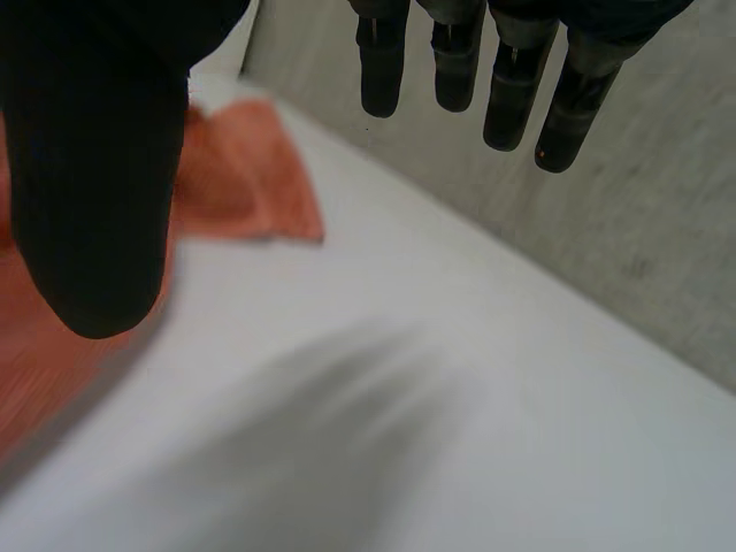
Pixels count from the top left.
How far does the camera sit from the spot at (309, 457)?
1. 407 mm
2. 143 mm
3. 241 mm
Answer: 3
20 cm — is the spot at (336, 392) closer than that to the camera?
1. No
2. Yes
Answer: 1
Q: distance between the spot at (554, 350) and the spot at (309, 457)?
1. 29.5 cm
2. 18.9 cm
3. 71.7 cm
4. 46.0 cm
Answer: 1
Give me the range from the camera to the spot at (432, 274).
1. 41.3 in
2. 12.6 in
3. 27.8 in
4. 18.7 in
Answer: 4
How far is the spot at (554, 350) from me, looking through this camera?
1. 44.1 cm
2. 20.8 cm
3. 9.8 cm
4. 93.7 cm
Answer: 1
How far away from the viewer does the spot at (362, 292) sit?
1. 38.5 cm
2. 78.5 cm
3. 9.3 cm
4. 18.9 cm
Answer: 1
